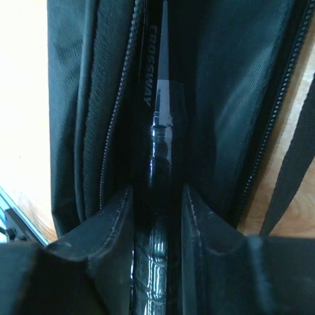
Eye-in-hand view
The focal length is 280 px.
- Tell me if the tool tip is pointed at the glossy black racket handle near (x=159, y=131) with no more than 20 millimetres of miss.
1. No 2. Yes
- 1
